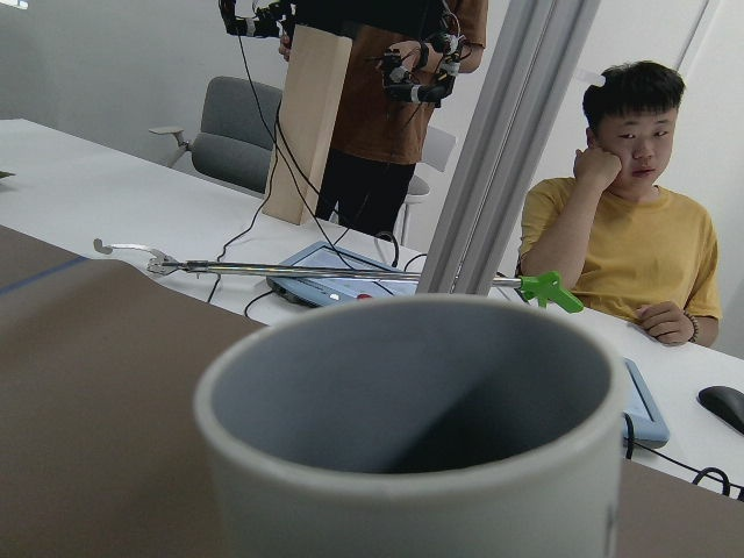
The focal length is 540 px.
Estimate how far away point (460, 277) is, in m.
0.47
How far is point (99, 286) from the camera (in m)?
0.56
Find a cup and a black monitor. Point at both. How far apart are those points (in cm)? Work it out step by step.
Cup: pixel (422, 424), depth ≈ 15.4 cm
Black monitor: pixel (412, 18), depth ≈ 98.3 cm
Offset across the image ≈ 52.0 cm
Depth offset = 98.3 − 15.4 = 82.9 cm
Distance = √(offset across the image² + depth offset²) = √(52.0² + 82.9²) = 97.9 cm
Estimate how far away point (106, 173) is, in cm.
117.5
